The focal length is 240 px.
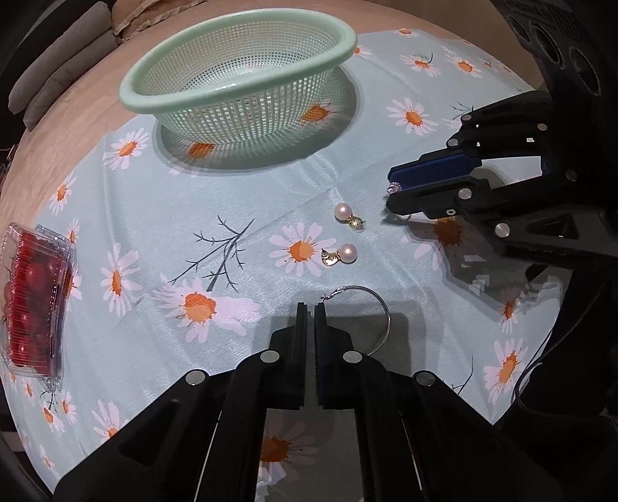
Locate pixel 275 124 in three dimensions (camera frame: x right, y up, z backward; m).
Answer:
(-0.026, 0.097, -0.164)

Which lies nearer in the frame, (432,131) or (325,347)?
(325,347)

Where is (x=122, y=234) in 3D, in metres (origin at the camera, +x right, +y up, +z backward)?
(-0.150, 0.013, -0.148)

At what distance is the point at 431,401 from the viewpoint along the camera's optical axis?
0.053 metres

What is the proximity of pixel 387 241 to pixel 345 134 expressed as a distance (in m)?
0.098

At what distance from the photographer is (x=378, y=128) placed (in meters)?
0.184

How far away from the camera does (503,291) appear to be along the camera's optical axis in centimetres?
13.4

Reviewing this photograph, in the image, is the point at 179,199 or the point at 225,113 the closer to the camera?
the point at 225,113

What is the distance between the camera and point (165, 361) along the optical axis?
4.72 inches

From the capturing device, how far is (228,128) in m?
0.147

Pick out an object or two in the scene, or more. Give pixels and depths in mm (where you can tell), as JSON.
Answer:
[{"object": "thin hoop earring", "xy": [382, 309]}, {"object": "stone", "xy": [394, 188], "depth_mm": 135}]

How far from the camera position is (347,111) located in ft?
0.624

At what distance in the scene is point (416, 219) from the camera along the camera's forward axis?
0.498ft

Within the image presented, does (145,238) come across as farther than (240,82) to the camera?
Yes

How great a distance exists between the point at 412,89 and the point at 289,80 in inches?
7.15

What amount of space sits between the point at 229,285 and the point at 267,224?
0.046 meters

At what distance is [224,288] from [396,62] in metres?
0.325

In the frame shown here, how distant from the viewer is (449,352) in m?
0.122
